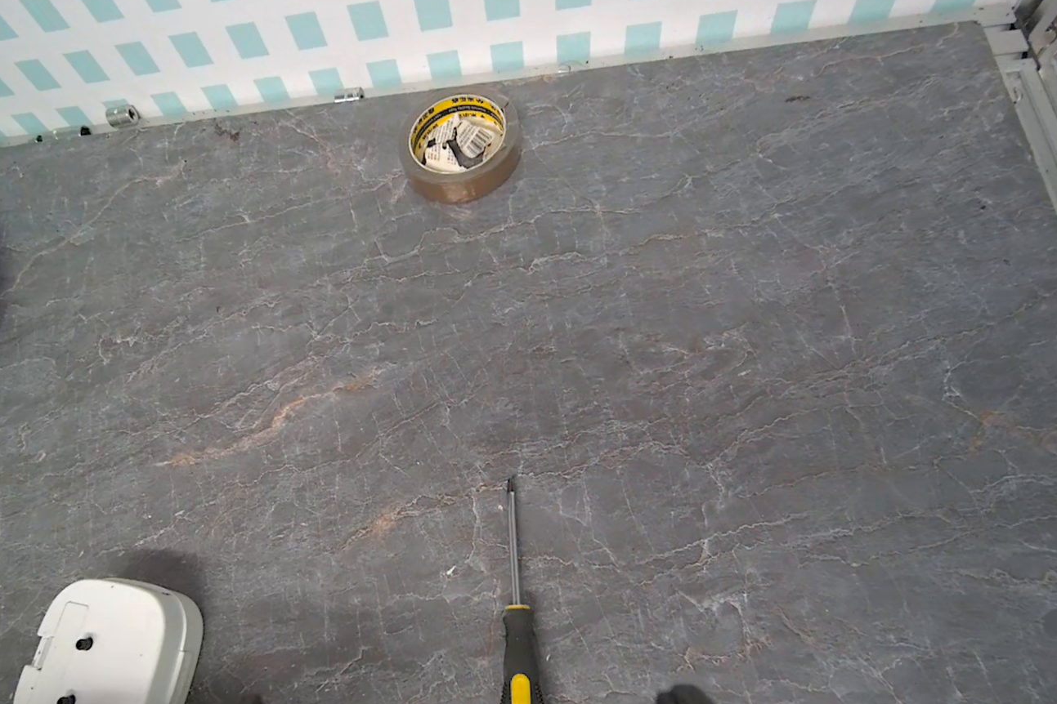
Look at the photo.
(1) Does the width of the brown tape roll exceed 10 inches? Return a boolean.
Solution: False
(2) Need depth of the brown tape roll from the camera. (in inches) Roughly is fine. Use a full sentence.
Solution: The range from the camera to the brown tape roll is 18 inches.
